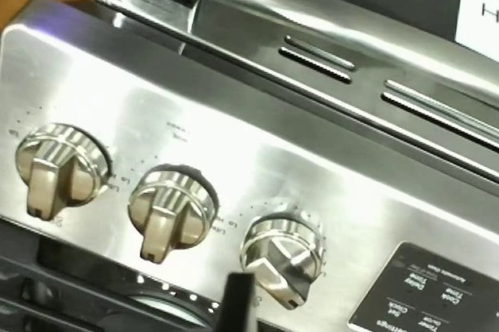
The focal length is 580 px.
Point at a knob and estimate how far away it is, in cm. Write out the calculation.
Position in the image: (61, 159)
Endpoints: (40, 127), (77, 205)
Size in the image = √((77 − 40)² + (205 − 127)²) = 86 px
True size ≈ 5.0 cm
Distance = focal length × true size ÷ size in the image = 580 × 5.0 ÷ 86 = 33.7 cm
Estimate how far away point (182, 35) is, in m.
0.386
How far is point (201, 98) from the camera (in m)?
0.321
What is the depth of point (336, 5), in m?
0.401
